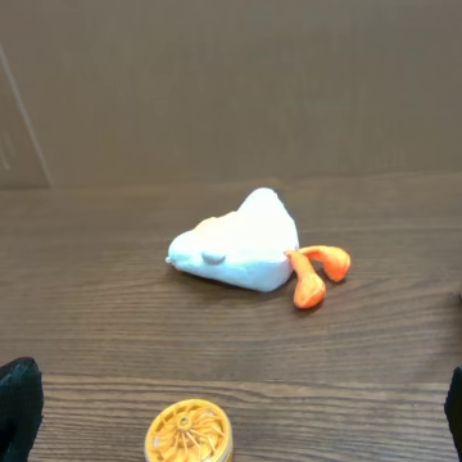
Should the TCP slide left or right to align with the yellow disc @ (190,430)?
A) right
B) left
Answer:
B)
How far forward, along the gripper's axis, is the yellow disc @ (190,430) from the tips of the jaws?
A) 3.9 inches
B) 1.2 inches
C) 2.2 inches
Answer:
A)
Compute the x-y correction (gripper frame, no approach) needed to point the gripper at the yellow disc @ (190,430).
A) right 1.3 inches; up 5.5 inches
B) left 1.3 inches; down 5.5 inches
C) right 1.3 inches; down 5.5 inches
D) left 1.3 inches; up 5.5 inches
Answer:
B)
